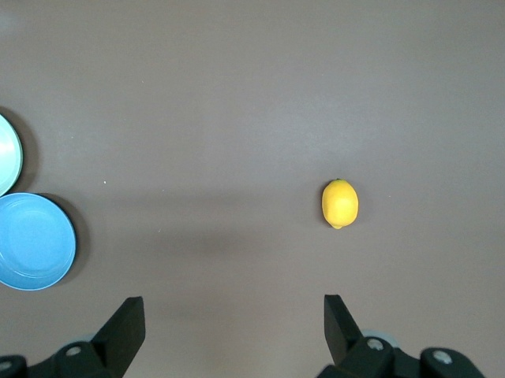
Q: How broad is the lemon?
A: 6.2 cm.
Q: I'd like the distance from the camera to the blue plate seen at column 37, row 235.
A: 61.1 cm.
Q: How long is the lemon at its longest point?
A: 9.1 cm.
Q: Distance between the lemon seen at column 339, row 194 and the blue plate seen at column 37, row 235 please
A: 60.0 cm.
